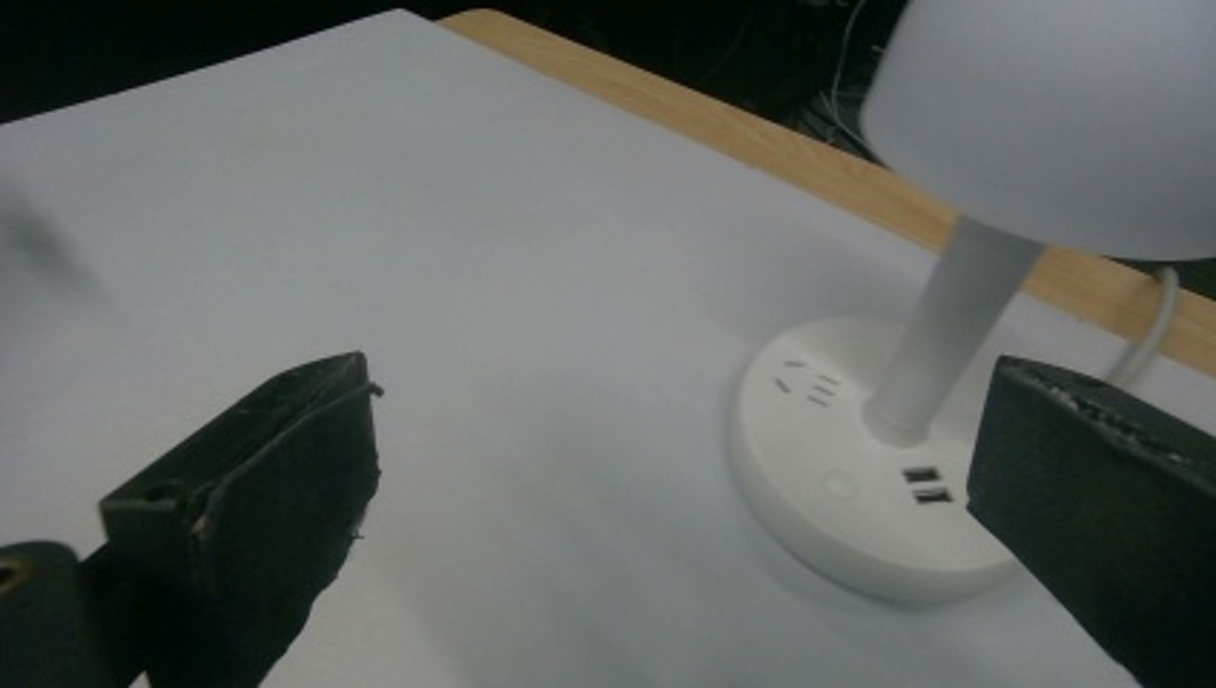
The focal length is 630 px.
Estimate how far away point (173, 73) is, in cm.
52.9
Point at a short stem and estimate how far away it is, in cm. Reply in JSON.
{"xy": [953, 325], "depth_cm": 18.6}
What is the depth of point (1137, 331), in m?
0.344
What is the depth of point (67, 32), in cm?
48.0
